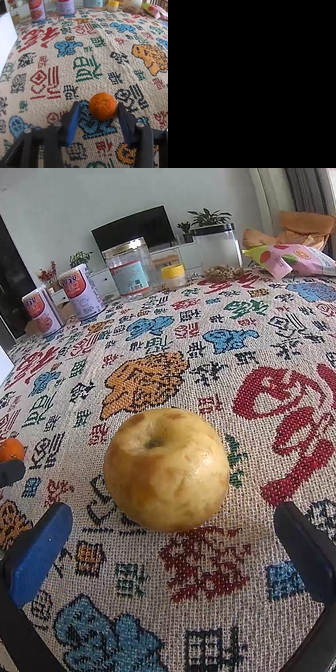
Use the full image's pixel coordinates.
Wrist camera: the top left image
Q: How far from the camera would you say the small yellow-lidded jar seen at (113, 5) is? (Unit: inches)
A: Its depth is about 13.8 inches.
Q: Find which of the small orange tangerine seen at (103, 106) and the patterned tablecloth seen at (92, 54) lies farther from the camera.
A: The patterned tablecloth lies farther out.
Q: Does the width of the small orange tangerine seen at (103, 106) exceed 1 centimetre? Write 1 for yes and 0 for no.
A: 1
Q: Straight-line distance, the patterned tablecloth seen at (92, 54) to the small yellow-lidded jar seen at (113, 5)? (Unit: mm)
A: It comes to 310 millimetres.
